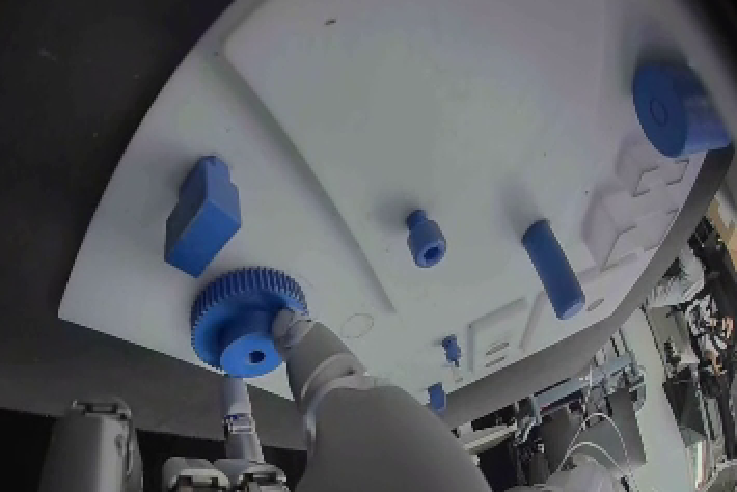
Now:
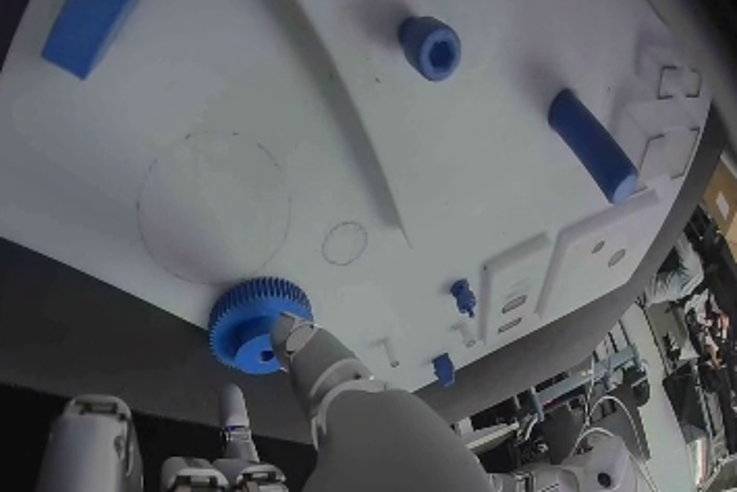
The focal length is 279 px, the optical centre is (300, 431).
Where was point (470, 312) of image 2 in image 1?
[456, 362]
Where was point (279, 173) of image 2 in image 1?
[311, 290]
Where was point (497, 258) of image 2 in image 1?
[481, 319]
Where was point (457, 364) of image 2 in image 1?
[449, 390]
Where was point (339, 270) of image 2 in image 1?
[351, 341]
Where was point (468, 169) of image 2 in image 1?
[452, 283]
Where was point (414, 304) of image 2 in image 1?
[410, 355]
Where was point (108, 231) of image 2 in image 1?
[179, 325]
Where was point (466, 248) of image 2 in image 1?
[453, 316]
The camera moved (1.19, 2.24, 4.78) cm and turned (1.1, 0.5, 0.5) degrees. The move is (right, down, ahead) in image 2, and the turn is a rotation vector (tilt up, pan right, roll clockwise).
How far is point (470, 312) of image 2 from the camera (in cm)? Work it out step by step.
In image 1: (456, 362)
Lens distortion: too large to triangulate
Depth: about 16.1 cm
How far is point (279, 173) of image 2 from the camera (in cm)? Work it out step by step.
In image 1: (311, 290)
Lens distortion: too large to triangulate
Depth: about 8.7 cm
